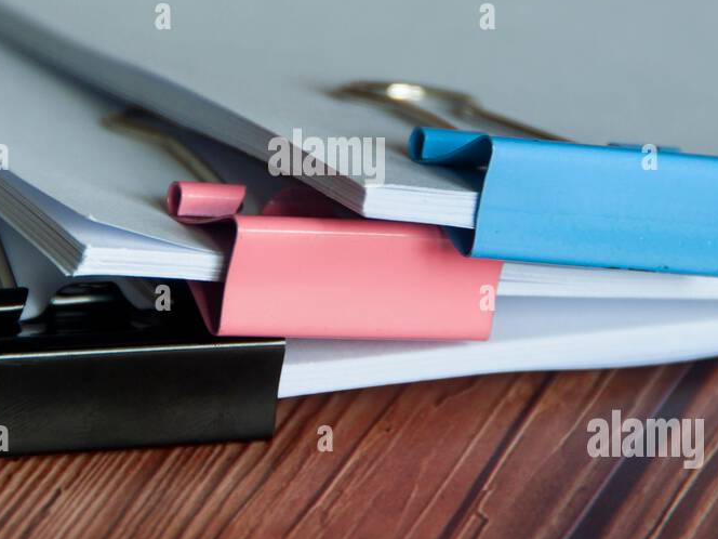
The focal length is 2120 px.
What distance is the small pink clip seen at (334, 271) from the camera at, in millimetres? It's roughly 187 mm from the lens.
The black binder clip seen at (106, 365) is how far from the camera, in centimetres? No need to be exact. Depth: 18 cm.
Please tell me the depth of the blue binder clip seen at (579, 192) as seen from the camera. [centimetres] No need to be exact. 19 cm, roughly.
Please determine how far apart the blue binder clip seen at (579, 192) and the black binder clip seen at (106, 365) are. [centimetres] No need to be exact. That's roughly 4 cm.
